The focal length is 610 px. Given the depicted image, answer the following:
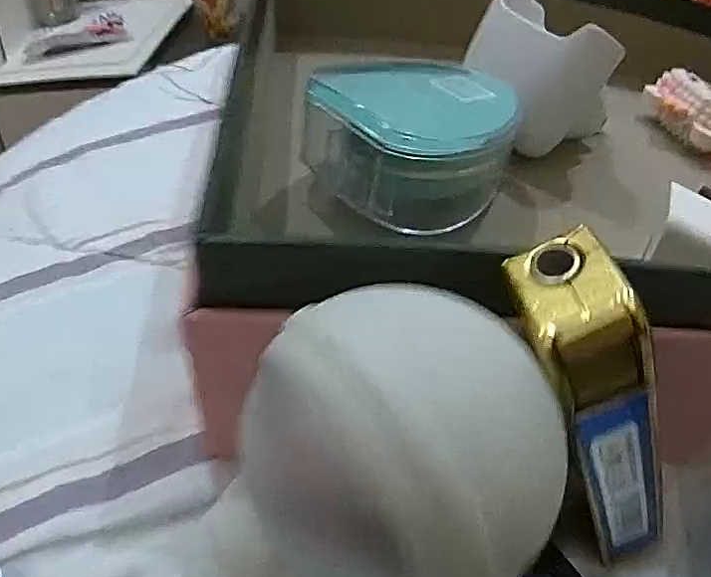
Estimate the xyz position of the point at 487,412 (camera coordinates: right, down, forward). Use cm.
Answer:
(1.5, 1.4, 6.8)

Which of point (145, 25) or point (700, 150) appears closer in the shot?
point (700, 150)

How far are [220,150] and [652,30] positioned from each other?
0.918 feet

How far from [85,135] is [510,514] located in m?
0.21

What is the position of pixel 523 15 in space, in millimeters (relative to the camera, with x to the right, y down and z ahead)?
(67, -105, 214)

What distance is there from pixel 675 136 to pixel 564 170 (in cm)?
8.9

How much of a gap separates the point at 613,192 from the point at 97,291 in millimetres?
179

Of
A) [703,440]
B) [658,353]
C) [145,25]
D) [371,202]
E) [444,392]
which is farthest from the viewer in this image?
[145,25]

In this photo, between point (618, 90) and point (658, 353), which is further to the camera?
point (618, 90)

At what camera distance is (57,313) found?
0.491ft

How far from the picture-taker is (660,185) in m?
0.22

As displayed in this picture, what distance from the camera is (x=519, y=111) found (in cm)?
18.2

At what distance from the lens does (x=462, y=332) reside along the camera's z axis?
0.07 meters

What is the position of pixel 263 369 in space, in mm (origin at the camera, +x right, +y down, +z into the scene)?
(-11, 10, 76)

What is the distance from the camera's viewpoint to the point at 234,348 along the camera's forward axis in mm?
103

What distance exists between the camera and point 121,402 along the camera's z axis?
13.2 centimetres

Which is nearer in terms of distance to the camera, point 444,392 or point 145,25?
point 444,392

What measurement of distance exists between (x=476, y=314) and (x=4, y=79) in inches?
43.05

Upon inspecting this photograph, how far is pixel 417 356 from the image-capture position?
0.229 feet

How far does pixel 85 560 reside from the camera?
103 mm

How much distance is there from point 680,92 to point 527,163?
3.99 inches

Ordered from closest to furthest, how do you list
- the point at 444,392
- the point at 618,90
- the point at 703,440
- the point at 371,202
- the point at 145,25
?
the point at 444,392, the point at 703,440, the point at 371,202, the point at 618,90, the point at 145,25

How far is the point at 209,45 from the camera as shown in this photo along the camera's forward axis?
40.94 inches
